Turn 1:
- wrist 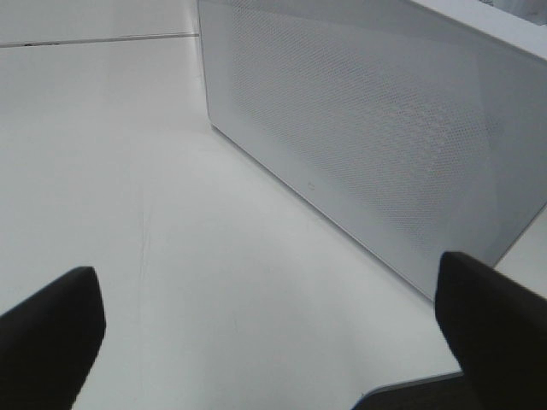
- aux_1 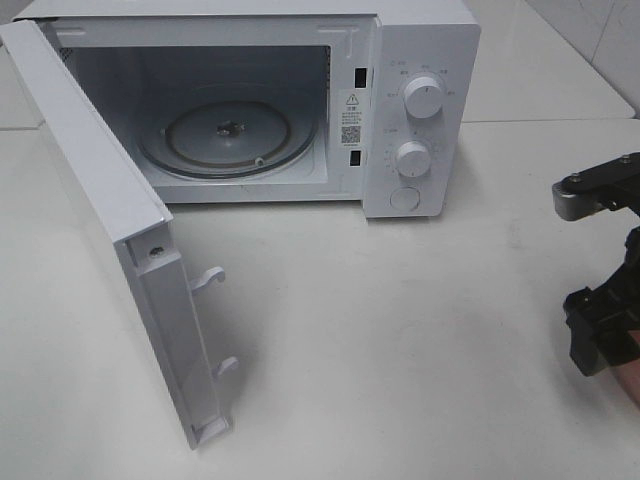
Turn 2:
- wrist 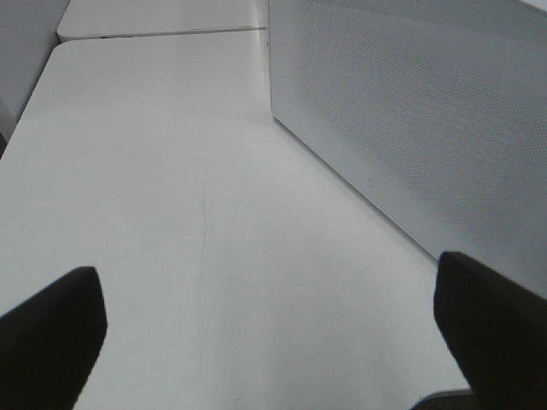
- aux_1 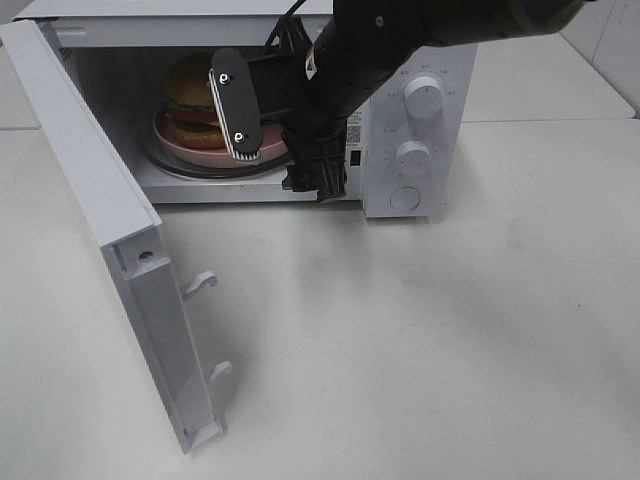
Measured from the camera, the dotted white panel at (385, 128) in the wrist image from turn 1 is 32 cm away.
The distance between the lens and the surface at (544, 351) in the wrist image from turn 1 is 8 cm.
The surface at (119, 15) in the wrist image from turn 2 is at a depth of 74 cm.
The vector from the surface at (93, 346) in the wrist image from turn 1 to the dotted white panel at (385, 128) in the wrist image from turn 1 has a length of 26 cm.
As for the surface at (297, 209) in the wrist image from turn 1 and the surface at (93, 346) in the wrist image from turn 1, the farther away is the surface at (297, 209) in the wrist image from turn 1.
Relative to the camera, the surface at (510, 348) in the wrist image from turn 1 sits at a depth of 9 cm.
